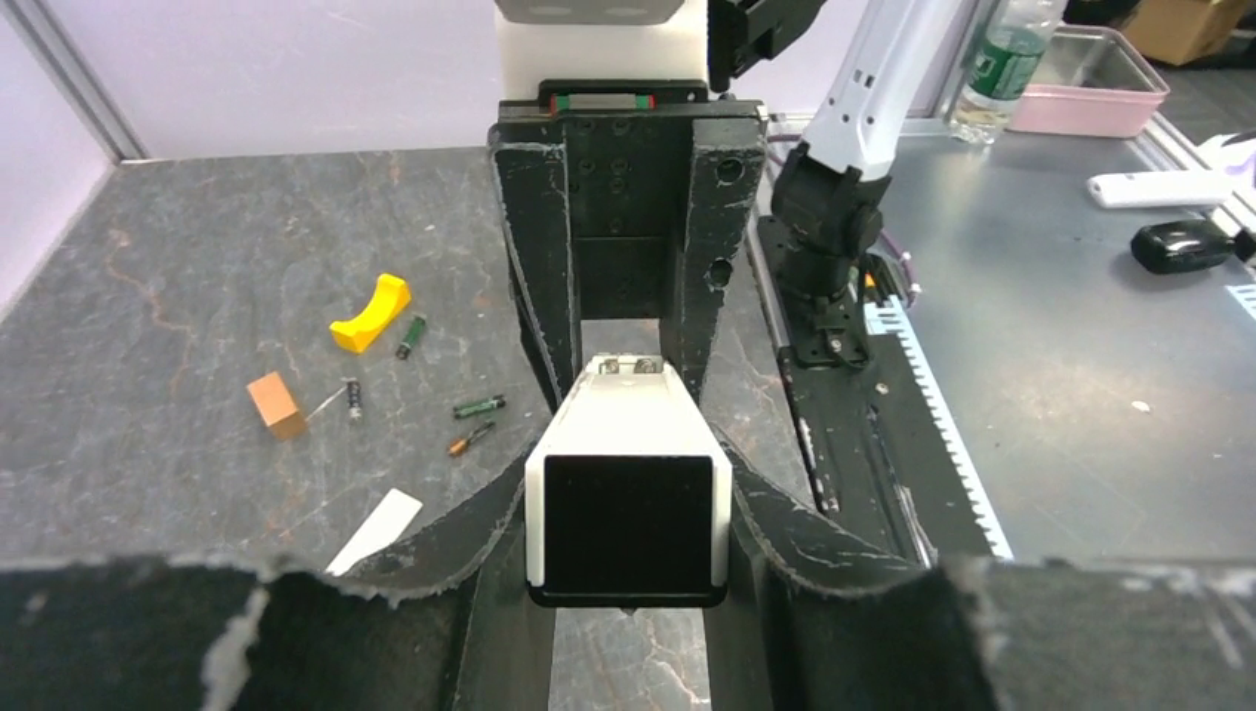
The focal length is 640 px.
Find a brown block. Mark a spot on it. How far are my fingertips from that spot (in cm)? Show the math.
Where the fingertips would meet: at (629, 437), depth ≈ 14.9 cm
Brown block: at (273, 399), depth ≈ 50.4 cm
Forward = object depth - fingertip depth = 50.4 - 14.9 = 35.5 cm
Right of the fingertips ≈ -28.7 cm
Down from the fingertips ≈ 1.5 cm
Total distance = sqrt(forward^2 + right^2 + down^2) = sqrt(35.5^2 + (-28.7)^2 + 1.5^2) = 45.7 cm
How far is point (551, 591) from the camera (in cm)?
9.3
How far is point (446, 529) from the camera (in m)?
0.087
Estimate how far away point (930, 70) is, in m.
0.768
